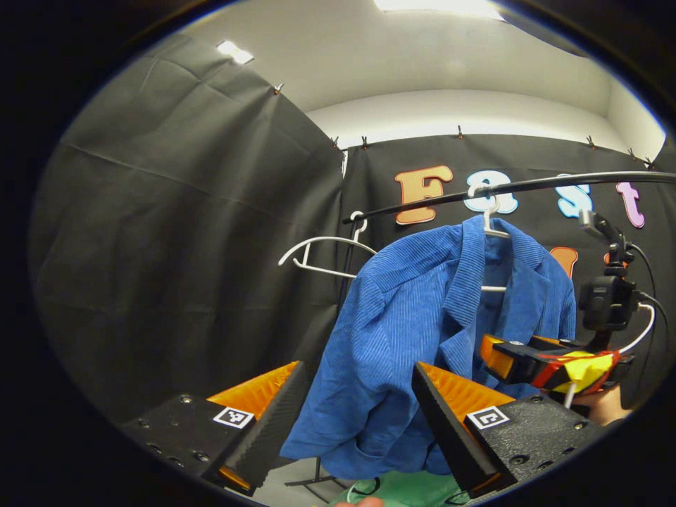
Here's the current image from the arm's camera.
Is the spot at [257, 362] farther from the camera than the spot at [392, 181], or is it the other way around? spot at [392, 181]
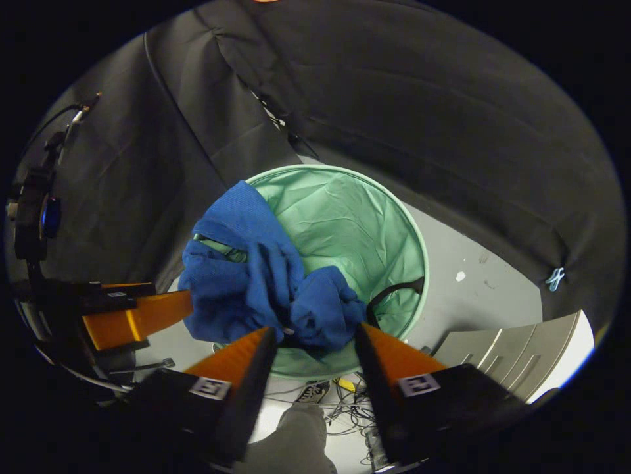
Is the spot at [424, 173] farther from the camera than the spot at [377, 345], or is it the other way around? spot at [424, 173]
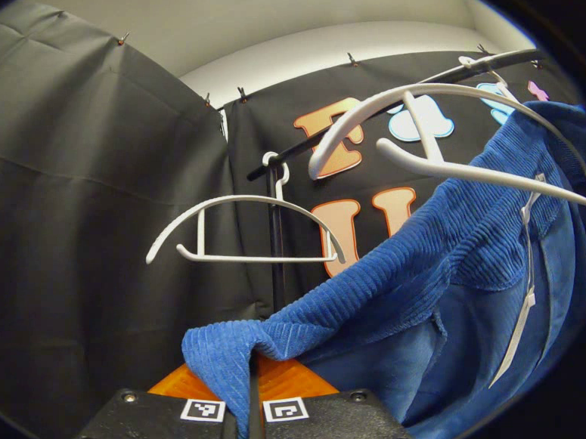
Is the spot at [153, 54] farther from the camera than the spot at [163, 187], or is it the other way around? spot at [153, 54]
